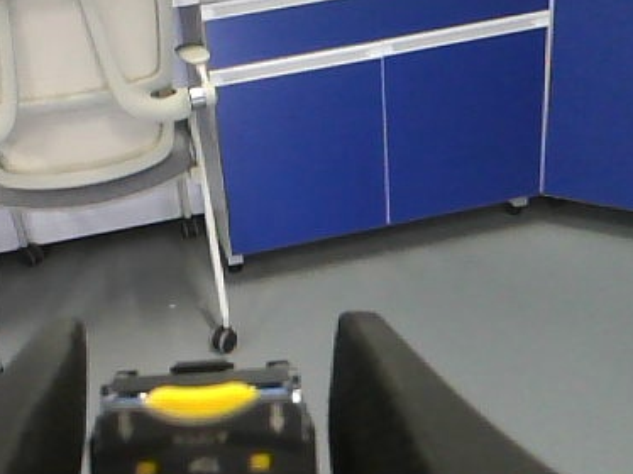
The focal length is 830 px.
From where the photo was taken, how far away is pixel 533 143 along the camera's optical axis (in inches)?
83.09

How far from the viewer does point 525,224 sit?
7.262 ft

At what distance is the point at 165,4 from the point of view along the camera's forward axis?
57.32 inches

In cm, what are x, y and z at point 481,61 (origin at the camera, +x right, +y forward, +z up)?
(37.6, 195.7, 40.3)

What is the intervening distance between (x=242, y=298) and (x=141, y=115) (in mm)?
608

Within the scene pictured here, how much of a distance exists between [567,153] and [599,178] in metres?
0.093

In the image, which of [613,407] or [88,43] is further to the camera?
[613,407]

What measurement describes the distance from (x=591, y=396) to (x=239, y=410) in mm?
1654

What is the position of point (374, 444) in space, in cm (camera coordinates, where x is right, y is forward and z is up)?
(0.6, 10.2, -2.4)

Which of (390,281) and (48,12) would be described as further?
(390,281)

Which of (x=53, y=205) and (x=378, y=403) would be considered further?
(x=53, y=205)

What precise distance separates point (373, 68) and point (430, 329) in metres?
0.582

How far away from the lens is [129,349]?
6.030ft

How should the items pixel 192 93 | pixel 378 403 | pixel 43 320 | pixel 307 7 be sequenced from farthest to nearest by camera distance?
pixel 43 320 → pixel 307 7 → pixel 192 93 → pixel 378 403

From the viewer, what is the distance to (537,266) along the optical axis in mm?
2043

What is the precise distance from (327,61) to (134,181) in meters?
0.512

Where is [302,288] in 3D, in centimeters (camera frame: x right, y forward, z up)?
(-3.6, 201.5, -12.3)

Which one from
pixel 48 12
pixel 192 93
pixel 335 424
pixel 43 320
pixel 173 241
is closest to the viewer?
pixel 335 424

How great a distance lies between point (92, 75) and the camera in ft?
4.870

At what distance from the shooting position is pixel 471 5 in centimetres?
188.1

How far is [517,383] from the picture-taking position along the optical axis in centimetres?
169.7

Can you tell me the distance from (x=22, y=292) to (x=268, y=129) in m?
0.769

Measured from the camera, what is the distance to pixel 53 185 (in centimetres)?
158.1
